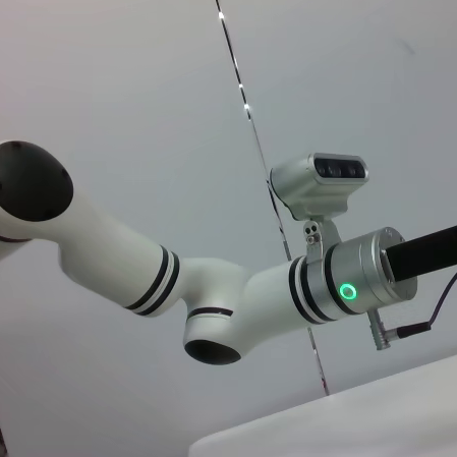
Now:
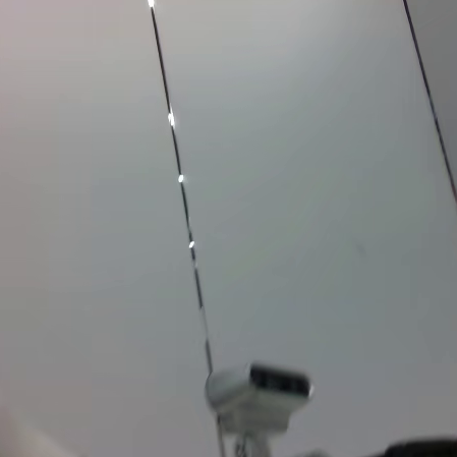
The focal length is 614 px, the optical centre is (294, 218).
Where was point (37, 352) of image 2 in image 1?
[102, 175]
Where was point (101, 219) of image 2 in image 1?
[140, 38]
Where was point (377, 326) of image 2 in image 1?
[430, 125]
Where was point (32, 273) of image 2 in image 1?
[83, 99]
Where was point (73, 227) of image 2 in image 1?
[115, 49]
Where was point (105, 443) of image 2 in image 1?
[179, 252]
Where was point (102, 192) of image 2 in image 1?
[137, 10]
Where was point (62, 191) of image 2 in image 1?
[97, 12]
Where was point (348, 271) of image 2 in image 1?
[398, 71]
